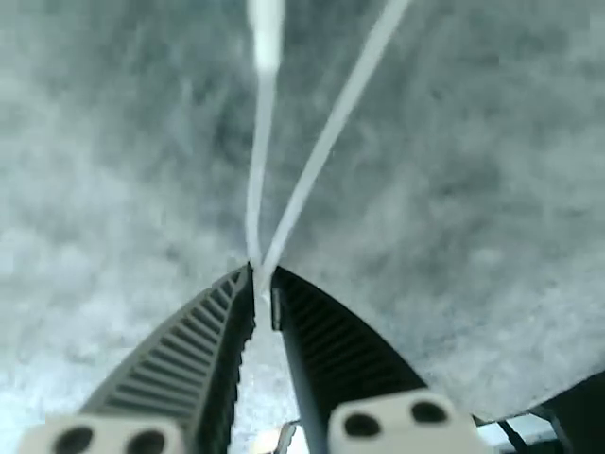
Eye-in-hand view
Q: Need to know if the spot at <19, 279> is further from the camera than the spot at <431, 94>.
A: yes
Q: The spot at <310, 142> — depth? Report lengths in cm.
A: 10 centimeters
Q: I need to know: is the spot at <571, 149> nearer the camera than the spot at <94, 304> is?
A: yes
